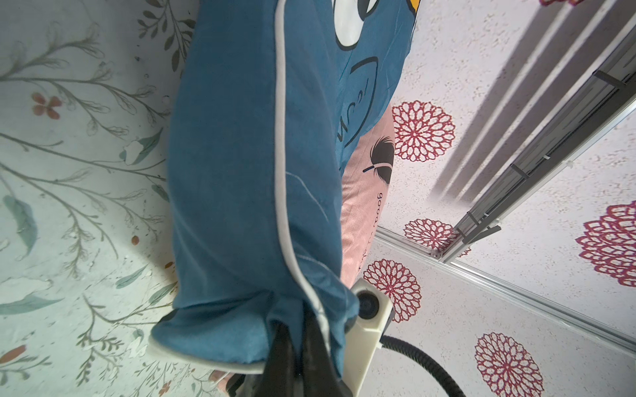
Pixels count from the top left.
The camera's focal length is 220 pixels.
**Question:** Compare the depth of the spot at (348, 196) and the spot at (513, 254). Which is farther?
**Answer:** the spot at (513, 254)

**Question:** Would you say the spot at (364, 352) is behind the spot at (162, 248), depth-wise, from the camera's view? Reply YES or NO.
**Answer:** NO

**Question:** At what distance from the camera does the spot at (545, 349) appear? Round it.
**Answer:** about 61 centimeters

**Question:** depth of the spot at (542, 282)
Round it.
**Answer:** about 62 centimeters

